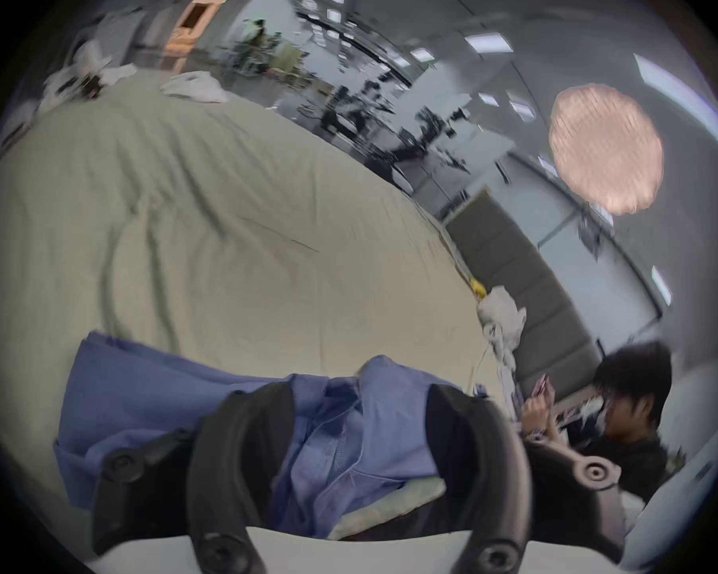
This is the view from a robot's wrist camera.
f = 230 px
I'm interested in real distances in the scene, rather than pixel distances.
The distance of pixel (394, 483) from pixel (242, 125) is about 0.721m.
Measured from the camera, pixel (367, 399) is 0.244m away.
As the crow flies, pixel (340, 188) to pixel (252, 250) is 0.384m.
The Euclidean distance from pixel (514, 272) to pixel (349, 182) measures 0.881m.
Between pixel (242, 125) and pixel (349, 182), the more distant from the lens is pixel (349, 182).
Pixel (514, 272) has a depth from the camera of 0.934m.
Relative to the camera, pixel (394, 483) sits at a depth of 0.196m.
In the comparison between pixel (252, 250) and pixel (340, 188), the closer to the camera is pixel (252, 250).
